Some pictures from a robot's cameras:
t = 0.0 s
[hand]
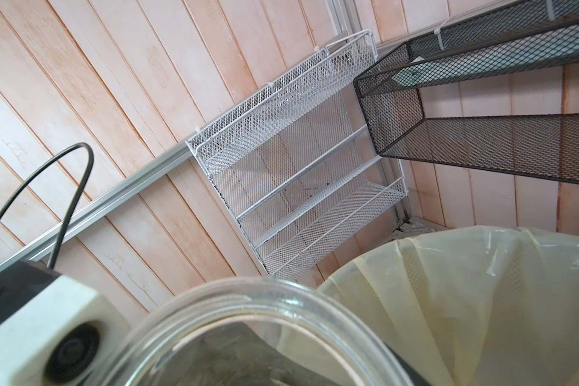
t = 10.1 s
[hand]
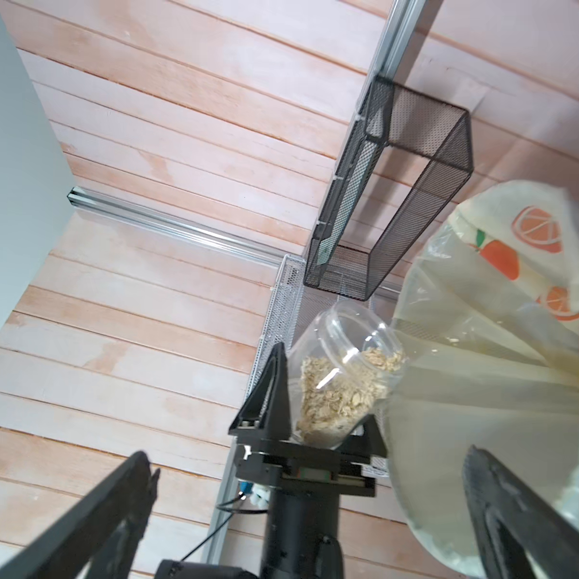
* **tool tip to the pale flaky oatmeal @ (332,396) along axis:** 111 millimetres
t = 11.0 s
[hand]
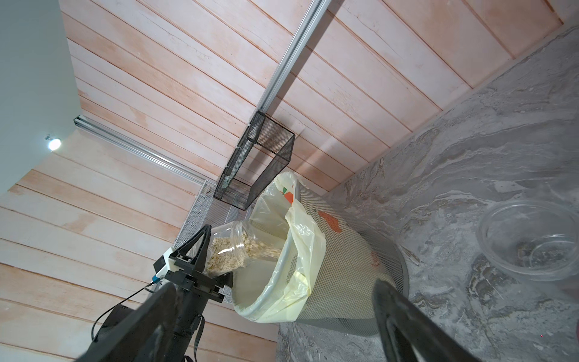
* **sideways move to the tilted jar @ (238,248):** 72 millimetres left
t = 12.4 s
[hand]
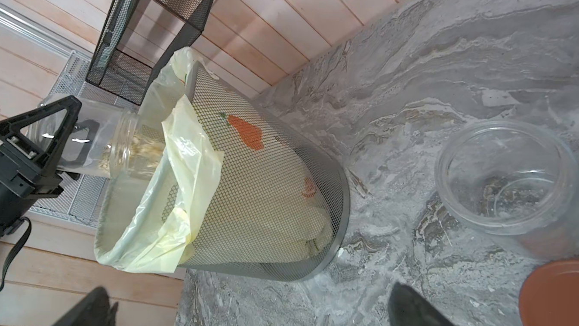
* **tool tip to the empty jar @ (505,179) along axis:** 178 millimetres
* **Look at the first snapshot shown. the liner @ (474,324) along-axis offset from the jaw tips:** 110 millimetres
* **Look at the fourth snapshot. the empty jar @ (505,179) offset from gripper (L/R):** 249 millimetres right
